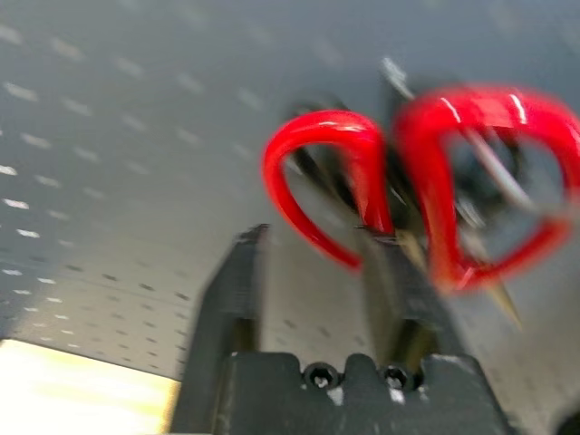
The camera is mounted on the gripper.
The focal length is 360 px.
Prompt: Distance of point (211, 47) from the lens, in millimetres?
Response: 127

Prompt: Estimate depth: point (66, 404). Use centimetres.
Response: 29

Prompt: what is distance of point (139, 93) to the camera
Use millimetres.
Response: 143

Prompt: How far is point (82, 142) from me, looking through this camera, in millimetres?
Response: 162

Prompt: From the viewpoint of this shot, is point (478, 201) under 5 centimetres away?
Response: nope

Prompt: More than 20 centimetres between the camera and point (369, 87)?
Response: nope

